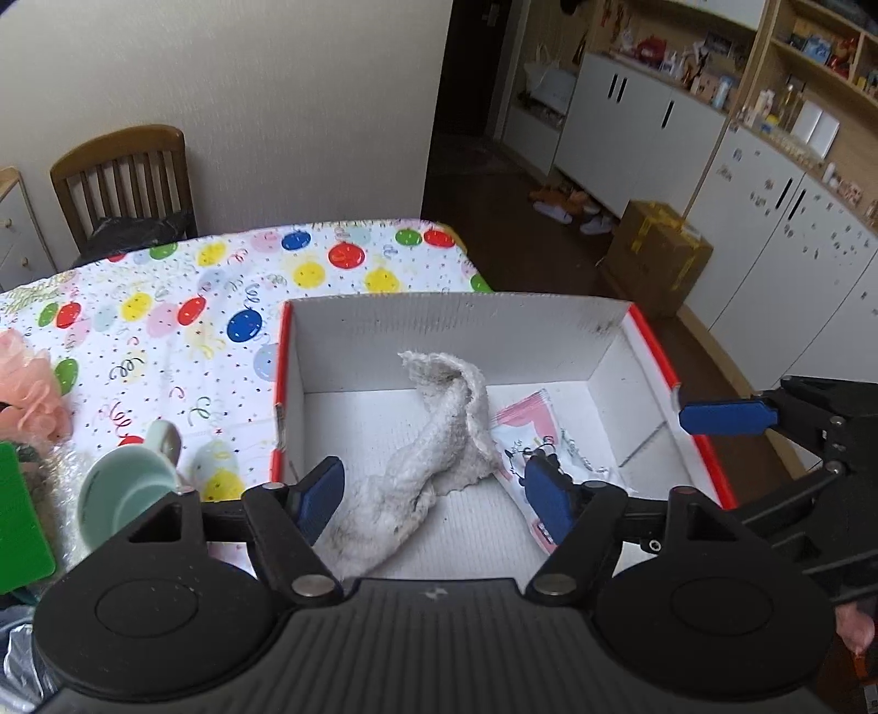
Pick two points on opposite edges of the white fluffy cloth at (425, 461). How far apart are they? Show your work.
True size ~ 14.9 cm
Endpoints: (381, 562), (469, 364)
Size in pixels = sqrt((469 - 381)**2 + (562 - 364)**2) = 217 px
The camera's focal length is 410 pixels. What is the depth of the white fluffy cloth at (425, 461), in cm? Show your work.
Depth = focal length * true size / size in pixels = 410 * 14.9 / 217 = 28.2 cm
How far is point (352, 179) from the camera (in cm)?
117.6
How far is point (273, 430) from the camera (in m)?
0.32
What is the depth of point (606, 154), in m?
1.89
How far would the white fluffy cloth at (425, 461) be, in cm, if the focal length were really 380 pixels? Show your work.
Depth = focal length * true size / size in pixels = 380 * 14.9 / 217 = 26.1 cm
